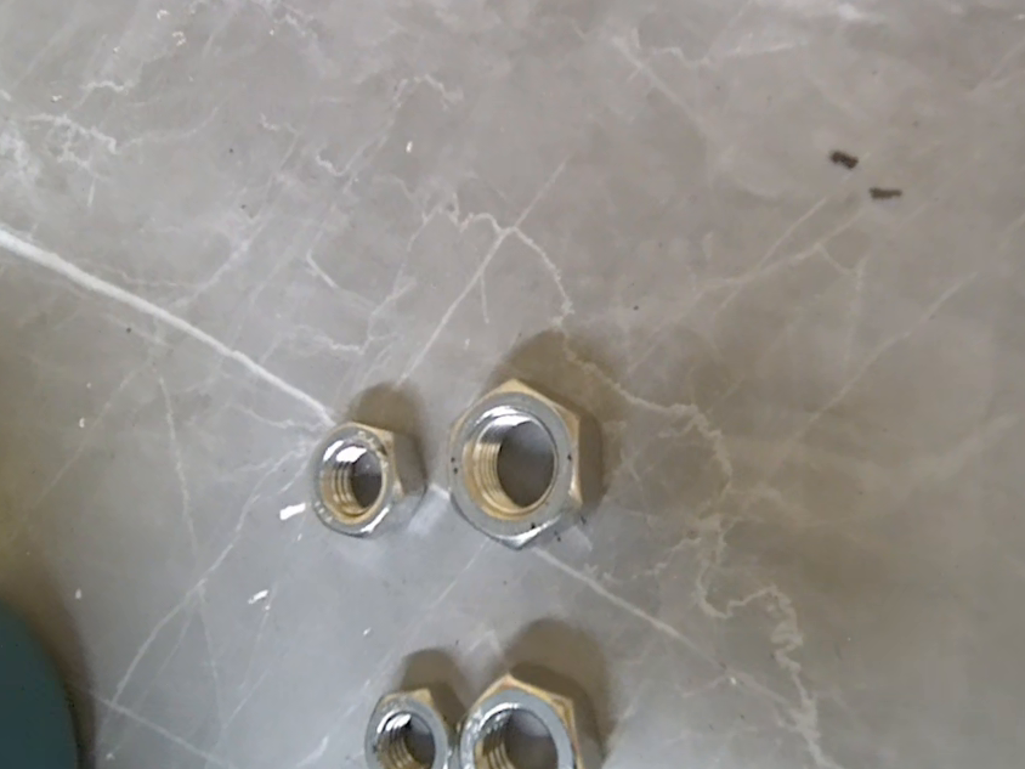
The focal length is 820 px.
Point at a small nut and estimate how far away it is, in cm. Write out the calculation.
Position in the image: (371, 467)
Edges: (313, 465), (419, 500)
Apparent size = √((419 - 313)² + (500 - 465)²) = 112 px
Physical size ≈ 2.2 cm
Depth = focal length · physical size / apparent size = 820 · 2.2 / 112 = 16.1 cm
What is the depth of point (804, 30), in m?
0.143
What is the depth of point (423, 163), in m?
0.164
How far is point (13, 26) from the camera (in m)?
0.206
